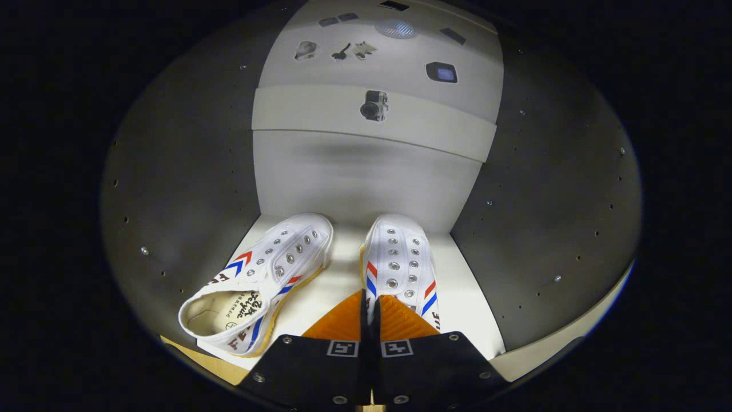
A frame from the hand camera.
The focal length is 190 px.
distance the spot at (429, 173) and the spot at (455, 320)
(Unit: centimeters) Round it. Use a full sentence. The distance separating the spot at (429, 173) and the spot at (455, 320) is roughly 22 cm.
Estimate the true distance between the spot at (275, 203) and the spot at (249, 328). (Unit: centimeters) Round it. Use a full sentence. The Euclidean distance from the spot at (275, 203) to the spot at (249, 328) measures 22 cm.
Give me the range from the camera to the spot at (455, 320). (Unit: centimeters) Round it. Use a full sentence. The spot at (455, 320) has a depth from the camera of 17 cm.
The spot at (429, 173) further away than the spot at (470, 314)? yes
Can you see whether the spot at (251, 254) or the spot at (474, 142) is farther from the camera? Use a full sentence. Of the spot at (251, 254) and the spot at (474, 142), the one with the larger depth is the spot at (474, 142).
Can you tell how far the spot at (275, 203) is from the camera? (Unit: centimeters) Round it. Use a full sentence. The spot at (275, 203) lies at roughly 26 cm from the camera.
